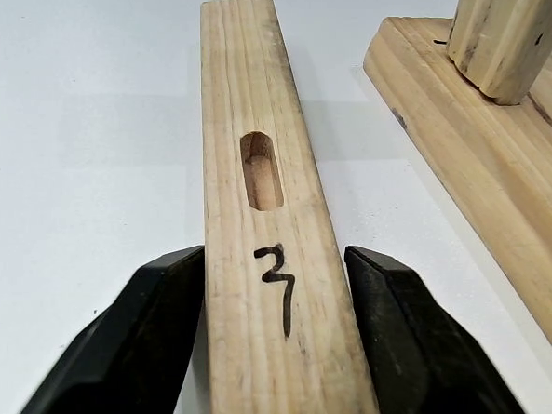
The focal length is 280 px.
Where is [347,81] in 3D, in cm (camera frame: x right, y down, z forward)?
(4.6, -7.9, 18.6)

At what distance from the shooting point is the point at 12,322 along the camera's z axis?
0.09 metres

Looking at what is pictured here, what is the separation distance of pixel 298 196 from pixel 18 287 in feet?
0.34

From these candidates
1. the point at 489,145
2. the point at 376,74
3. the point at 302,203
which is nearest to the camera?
the point at 302,203

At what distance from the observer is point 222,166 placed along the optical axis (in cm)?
10.1

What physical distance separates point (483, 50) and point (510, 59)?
0.01m

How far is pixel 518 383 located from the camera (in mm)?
90

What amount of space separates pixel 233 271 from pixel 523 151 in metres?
0.13

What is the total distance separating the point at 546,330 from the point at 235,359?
0.12 meters

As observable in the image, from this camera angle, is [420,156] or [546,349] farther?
[420,156]

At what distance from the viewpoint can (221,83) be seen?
0.411 feet

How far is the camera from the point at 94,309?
9.7 cm

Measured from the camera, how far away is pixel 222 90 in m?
0.12

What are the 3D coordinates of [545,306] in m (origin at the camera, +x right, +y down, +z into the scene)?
(0.100, 0.037, 0.099)

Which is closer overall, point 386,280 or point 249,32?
point 386,280

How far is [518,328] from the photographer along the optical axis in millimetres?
102

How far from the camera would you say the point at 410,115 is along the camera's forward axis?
0.16 meters

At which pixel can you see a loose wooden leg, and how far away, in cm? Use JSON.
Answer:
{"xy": [257, 127], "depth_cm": 11.2}
